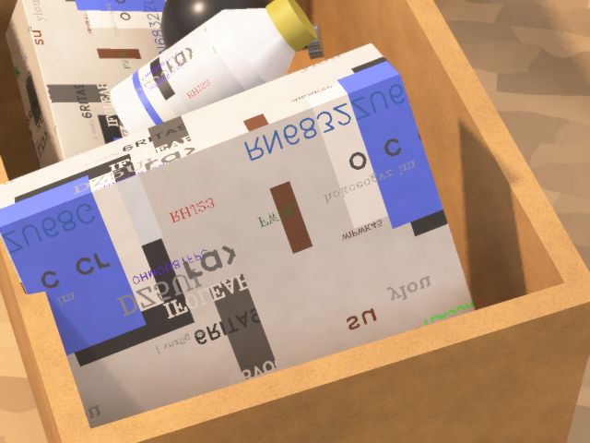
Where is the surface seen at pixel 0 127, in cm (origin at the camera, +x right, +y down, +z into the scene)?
(-18.8, -6.0, 107.0)

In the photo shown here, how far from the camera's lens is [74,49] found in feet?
3.181

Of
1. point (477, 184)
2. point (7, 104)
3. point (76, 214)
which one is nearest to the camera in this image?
point (76, 214)

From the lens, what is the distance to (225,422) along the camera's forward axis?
2.474ft

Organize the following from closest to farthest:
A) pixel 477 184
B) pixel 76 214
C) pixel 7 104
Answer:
1. pixel 76 214
2. pixel 477 184
3. pixel 7 104

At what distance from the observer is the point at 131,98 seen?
2.972ft

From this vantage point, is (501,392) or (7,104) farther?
(7,104)

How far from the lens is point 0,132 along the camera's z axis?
1.068m

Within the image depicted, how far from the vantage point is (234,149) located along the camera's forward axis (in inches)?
30.82

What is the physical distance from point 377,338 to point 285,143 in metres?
0.114

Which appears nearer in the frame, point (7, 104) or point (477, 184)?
point (477, 184)

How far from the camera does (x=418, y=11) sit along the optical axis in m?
0.901

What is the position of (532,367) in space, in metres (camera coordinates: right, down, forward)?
(0.116, 0.071, 0.817)

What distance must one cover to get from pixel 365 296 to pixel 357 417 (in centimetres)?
6.3

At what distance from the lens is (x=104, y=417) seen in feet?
2.687

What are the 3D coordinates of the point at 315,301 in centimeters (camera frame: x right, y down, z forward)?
(1.0, 3.9, 81.8)

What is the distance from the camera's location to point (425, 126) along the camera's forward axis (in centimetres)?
93.6

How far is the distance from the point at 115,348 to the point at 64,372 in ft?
0.160

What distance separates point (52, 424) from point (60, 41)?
26.5 cm

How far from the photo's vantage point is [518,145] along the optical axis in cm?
106.5

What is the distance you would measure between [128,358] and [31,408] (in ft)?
0.522

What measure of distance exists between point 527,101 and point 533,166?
0.054 m
